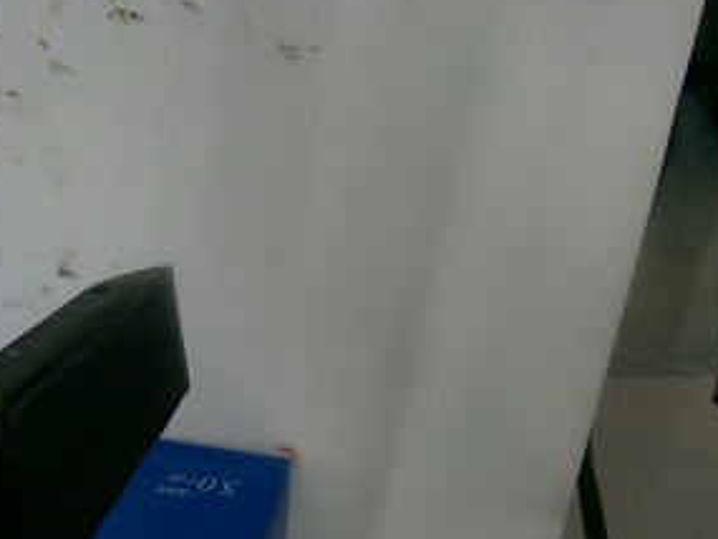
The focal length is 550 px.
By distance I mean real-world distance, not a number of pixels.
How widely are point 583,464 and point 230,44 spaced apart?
25.5cm

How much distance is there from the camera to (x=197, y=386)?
0.270 meters

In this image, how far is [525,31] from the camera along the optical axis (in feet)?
0.705

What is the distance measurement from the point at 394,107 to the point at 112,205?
13.2 centimetres

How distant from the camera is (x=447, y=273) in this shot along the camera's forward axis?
0.243m

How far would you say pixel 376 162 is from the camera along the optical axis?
23.4cm

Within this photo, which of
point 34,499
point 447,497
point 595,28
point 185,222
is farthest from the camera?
point 447,497

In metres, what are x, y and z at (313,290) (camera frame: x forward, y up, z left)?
(0.251, -0.010, 0.020)

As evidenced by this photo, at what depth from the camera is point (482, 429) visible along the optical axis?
26.2 centimetres

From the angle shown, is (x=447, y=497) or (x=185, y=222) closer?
(x=185, y=222)

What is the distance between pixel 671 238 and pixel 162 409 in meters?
0.342

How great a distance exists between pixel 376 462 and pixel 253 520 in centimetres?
6.6

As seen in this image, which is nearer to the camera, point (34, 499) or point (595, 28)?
point (34, 499)

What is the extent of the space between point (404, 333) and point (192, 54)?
150 millimetres

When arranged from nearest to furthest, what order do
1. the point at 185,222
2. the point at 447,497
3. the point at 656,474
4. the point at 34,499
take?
the point at 34,499 → the point at 185,222 → the point at 447,497 → the point at 656,474

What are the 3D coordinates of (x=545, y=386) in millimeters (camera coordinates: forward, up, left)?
(253, -55, -88)

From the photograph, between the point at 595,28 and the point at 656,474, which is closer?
the point at 595,28

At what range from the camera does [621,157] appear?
0.223 metres

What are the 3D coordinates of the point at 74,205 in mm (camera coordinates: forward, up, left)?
(251, 29, 126)

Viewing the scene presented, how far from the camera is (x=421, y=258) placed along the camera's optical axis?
243 millimetres

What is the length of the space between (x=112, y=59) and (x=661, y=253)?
12.75 inches

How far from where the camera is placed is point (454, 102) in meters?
0.224

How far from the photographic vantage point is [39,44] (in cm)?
23.4
